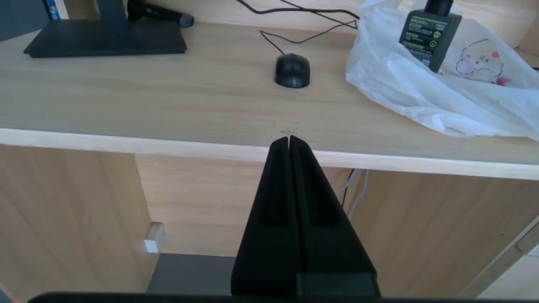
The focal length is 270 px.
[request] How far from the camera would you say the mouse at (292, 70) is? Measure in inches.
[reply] About 15.9 in.
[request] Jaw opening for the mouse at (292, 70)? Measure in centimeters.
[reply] About 5.1 cm.
